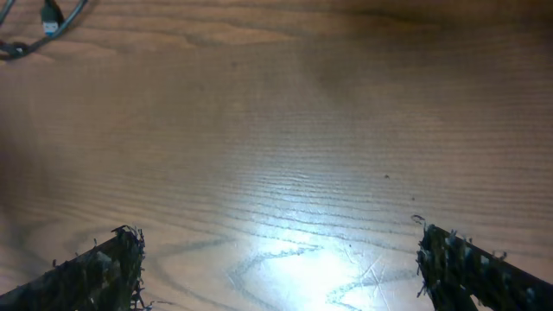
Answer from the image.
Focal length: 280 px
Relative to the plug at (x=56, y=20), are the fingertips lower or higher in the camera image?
Lower.
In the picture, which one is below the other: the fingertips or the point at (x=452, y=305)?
The point at (x=452, y=305).
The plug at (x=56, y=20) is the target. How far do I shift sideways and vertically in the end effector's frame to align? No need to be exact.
0.23 m to the left, 0.08 m up.
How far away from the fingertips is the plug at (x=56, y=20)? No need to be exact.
0.35 m.
